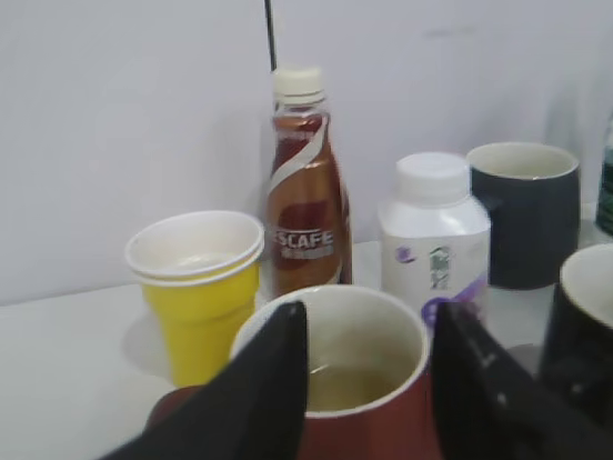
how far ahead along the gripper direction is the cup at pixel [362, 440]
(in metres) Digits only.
0.037

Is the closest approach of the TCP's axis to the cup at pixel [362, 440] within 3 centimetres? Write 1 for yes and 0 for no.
0

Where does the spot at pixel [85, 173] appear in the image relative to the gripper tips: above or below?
above

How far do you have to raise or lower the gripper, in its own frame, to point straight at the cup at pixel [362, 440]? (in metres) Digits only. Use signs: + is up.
-0.066

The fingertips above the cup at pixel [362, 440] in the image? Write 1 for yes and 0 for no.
1

